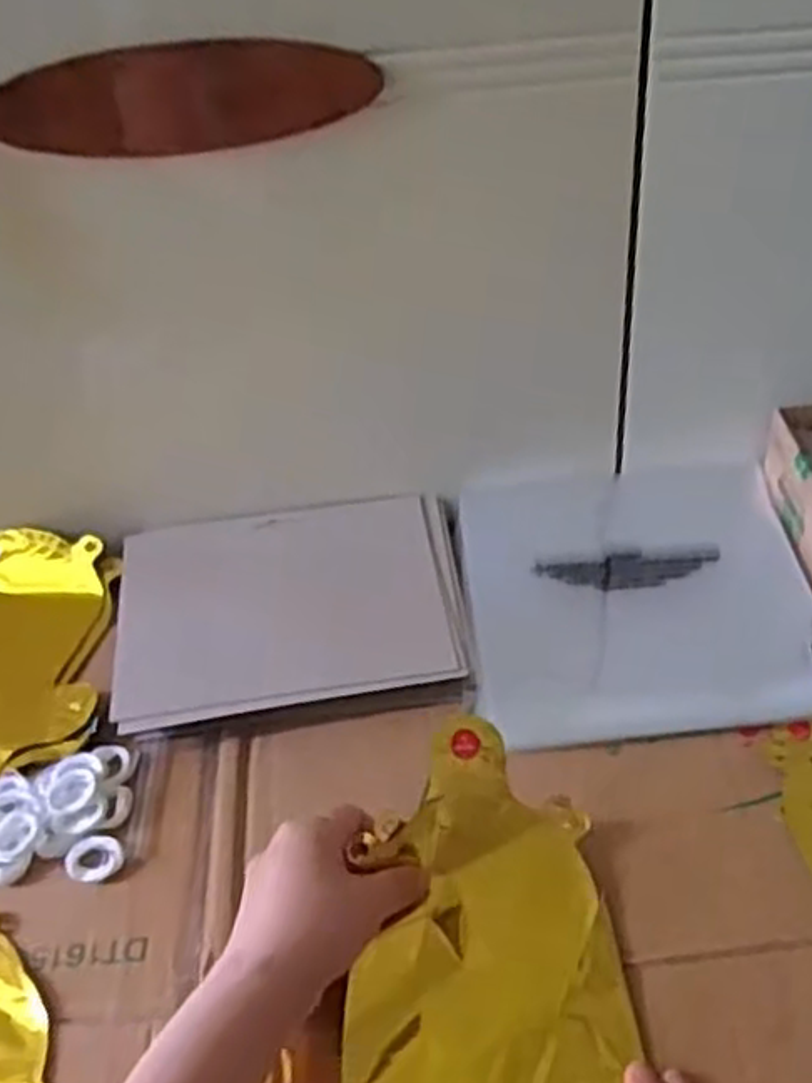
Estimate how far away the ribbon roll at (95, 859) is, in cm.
53.5
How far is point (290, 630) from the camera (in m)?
0.644
